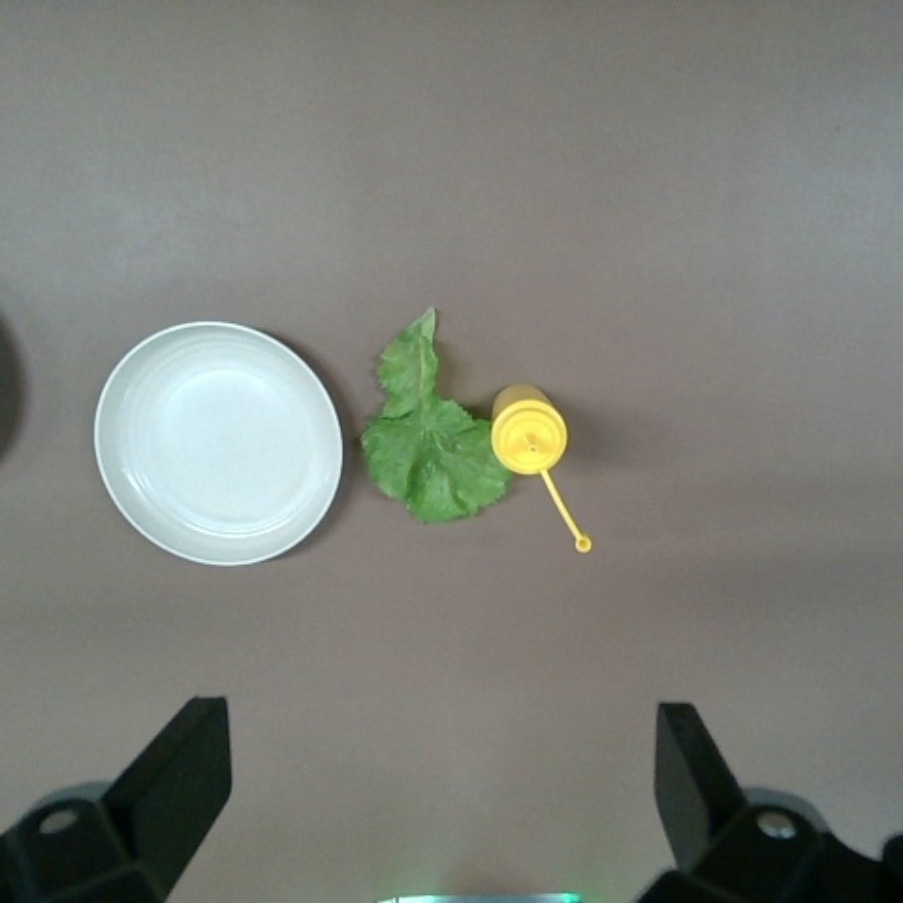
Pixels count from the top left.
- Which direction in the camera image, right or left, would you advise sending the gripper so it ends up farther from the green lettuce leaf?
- Right.
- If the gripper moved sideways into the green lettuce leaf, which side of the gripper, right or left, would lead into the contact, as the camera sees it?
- Left.
